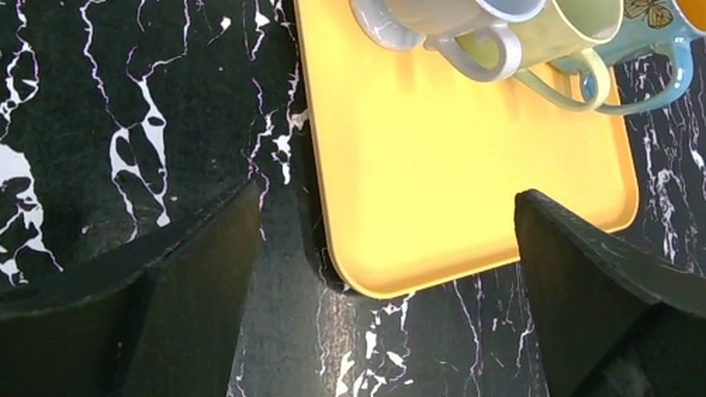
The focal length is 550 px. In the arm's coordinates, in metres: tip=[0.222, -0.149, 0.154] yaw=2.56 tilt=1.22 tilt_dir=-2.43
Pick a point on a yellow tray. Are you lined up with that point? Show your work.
Yellow tray: pixel (438, 183)
Spot straight below the gripper: (212, 234)
Offset right in the picture ≈ 0.142 m
Offset up in the picture ≈ 0.039 m
Picture right, in the arm's axes = (cos(yaw), sin(yaw)) = (cos(2.56), sin(2.56)) = (-0.836, 0.549)
Picture up, in the arm's axes = (-sin(yaw), cos(yaw)) = (-0.549, -0.836)
Move = offset right × picture right + offset up × picture up = 0.142 × (-0.836, 0.549) + 0.039 × (-0.549, -0.836) = (-0.140, 0.045) m
Target = tip + move = (0.222, -0.149) + (-0.140, 0.045) = (0.082, -0.104) m
Length of the move = √((-0.140)² + 0.045²) = 0.147 m
Lined up (within 0.02 m)? 0.147 ≥ 0.02, so no
